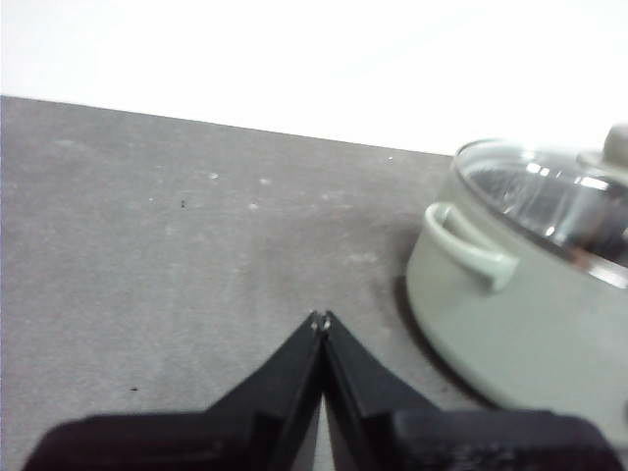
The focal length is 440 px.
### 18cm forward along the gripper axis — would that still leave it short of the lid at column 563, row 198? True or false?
True.

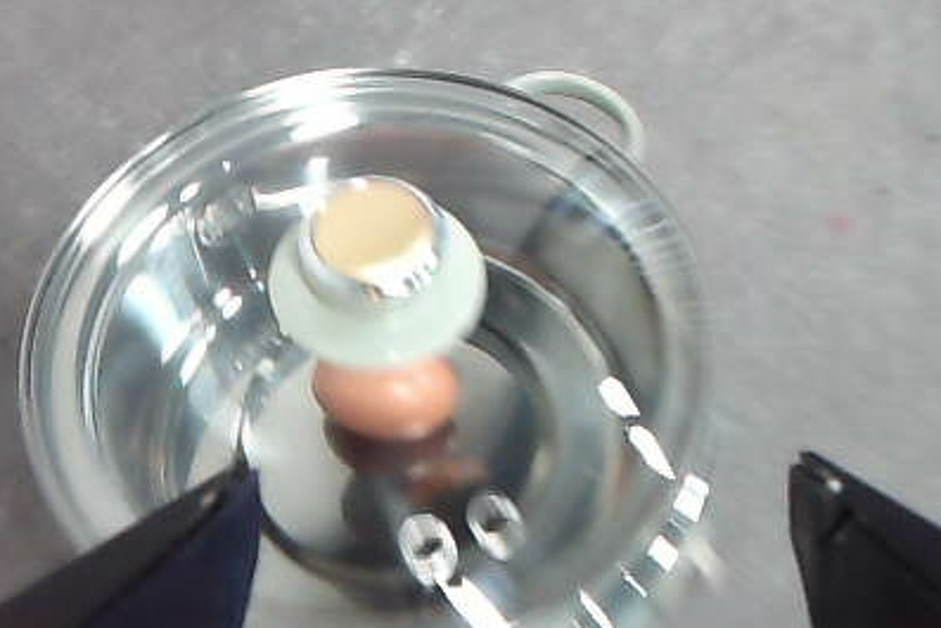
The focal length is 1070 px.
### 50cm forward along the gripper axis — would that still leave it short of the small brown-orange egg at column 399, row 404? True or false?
False.

